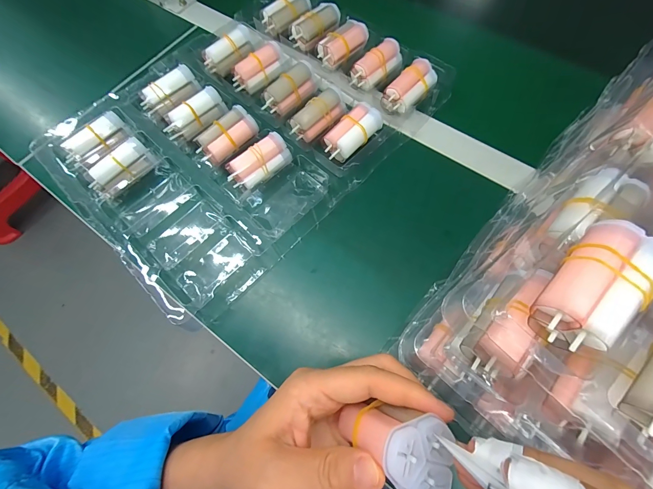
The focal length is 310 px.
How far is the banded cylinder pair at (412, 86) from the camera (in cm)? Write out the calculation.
Opposite edges: (431, 63), (386, 110)
Physical span: about 7.4 cm
Apparent span = sqrt((431 - 386)^2 + (110 - 63)^2) = 65 px
Distance from the camera = focal length * physical span / apparent span = 310 * 7.4 / 65 = 35.3 cm
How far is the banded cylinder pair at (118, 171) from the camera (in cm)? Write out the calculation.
Opposite edges: (94, 189), (146, 148)
Physical span: about 6.8 cm
Apparent span = sqrt((146 - 94)^2 + (189 - 148)^2) = 66 px
Distance from the camera = focal length * physical span / apparent span = 310 * 6.8 / 66 = 31.9 cm
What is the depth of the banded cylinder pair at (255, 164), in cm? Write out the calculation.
Opposite edges: (228, 180), (284, 141)
Physical span: about 7.2 cm
Apparent span = sqrt((284 - 228)^2 + (180 - 141)^2) = 68 px
Distance from the camera = focal length * physical span / apparent span = 310 * 7.2 / 68 = 32.8 cm
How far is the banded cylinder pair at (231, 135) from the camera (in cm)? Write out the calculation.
Opposite edges: (201, 159), (251, 116)
Physical span: about 7.1 cm
Apparent span = sqrt((251 - 201)^2 + (159 - 116)^2) = 66 px
Distance from the camera = focal length * physical span / apparent span = 310 * 7.1 / 66 = 33.3 cm
